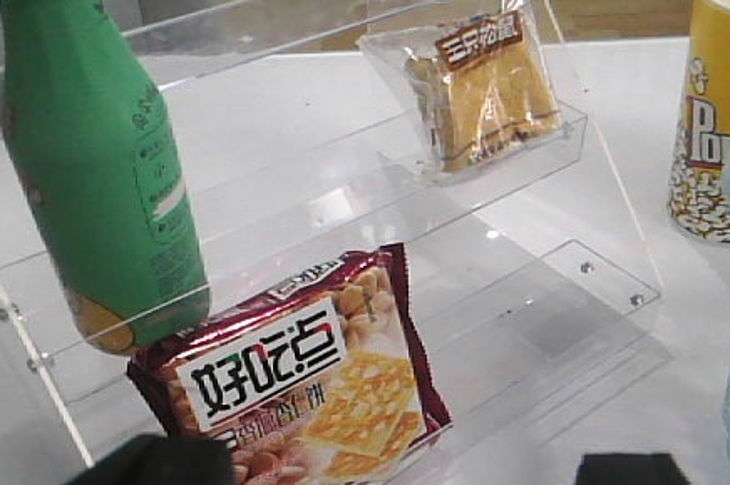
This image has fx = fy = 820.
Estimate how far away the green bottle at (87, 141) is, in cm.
32.0
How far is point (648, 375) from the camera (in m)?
0.519
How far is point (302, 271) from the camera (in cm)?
41.0
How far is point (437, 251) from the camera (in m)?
0.620
